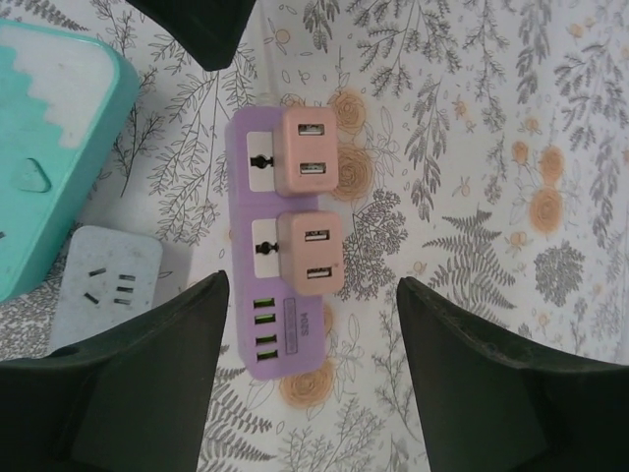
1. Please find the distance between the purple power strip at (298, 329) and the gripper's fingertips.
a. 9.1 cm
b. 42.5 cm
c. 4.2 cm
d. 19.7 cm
a.
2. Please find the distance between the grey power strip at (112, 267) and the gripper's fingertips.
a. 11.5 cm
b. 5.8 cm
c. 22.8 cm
a.
